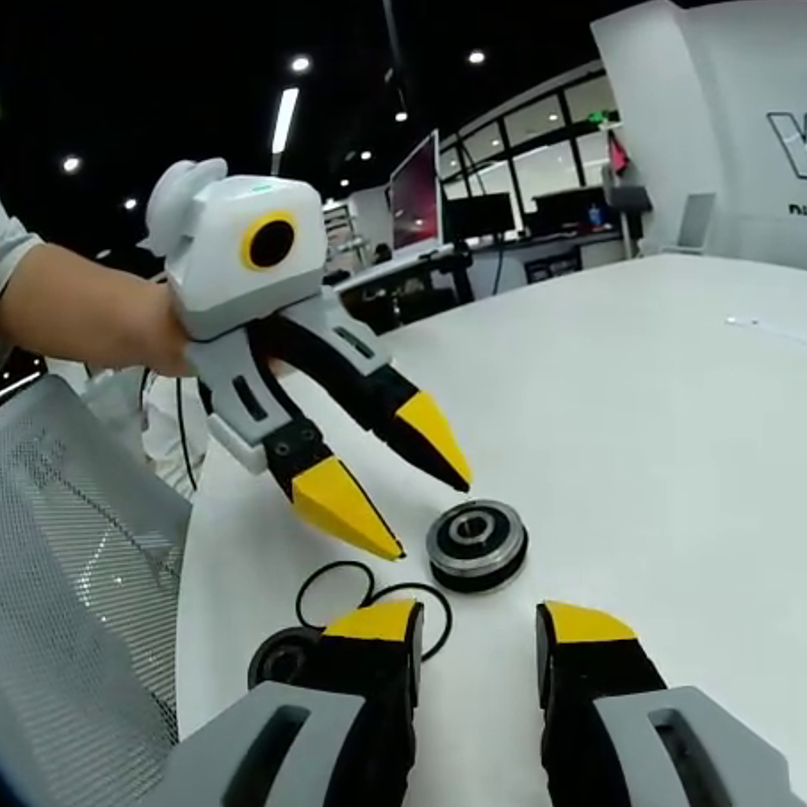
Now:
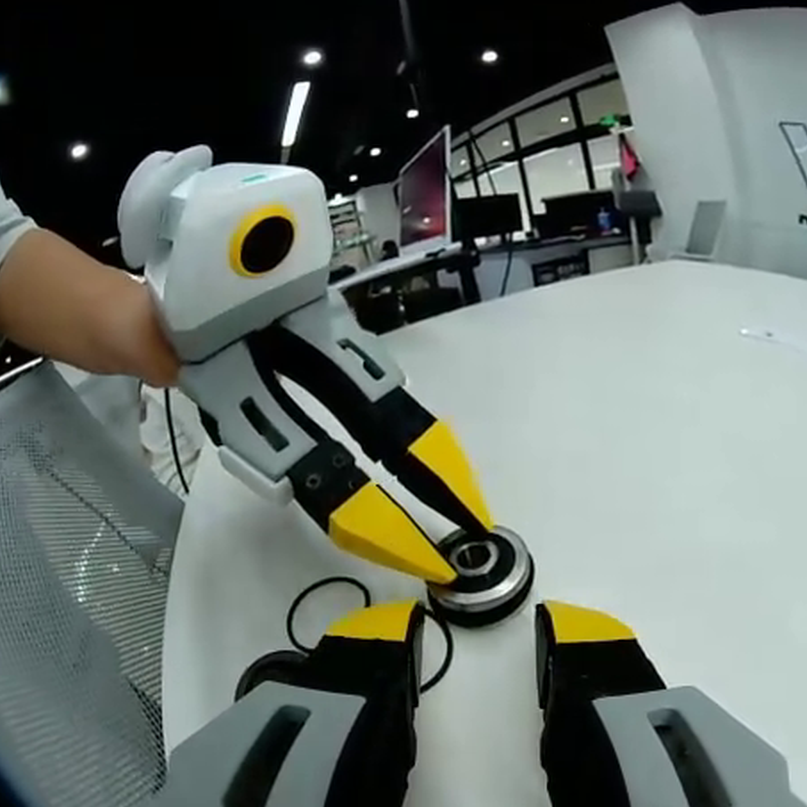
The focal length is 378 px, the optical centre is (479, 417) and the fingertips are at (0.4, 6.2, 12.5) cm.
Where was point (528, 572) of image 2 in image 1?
[521, 540]
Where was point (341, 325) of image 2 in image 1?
[335, 315]
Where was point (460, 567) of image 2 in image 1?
[459, 537]
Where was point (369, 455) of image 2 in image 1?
[362, 425]
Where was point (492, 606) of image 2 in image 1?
[488, 572]
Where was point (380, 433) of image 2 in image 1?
[371, 404]
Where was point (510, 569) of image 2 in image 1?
[504, 538]
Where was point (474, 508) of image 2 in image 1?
[456, 464]
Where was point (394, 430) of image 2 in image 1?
[384, 398]
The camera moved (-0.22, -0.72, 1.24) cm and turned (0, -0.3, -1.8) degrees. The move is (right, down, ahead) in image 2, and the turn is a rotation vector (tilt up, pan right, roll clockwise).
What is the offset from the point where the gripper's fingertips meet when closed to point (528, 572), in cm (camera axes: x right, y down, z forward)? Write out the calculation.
In image 1: (521, 540)
Lens distortion: too large to triangulate
Depth ≈ 13.1 cm
Right of the camera ≈ 1.8 cm
Down from the camera ≈ 5.8 cm
From the fingertips = (right, down, depth) - fingertips = (1.8, 5.8, 13.1) - (0.4, 6.2, 12.5) = (1.4, -0.4, 0.6) cm
Would closing now pinch that exact spot? maybe
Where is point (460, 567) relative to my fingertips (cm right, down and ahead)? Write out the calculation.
In image 1: (459, 537)
Lens distortion: too large to triangulate
Depth ≈ 13.4 cm
Right of the camera ≈ -0.7 cm
Down from the camera ≈ 5.7 cm
From the fingertips = (right, down, depth) - fingertips = (-0.7, 5.7, 13.4) - (0.4, 6.2, 12.5) = (-1.1, -0.5, 0.9) cm
Would closing now pinch that exact spot? maybe
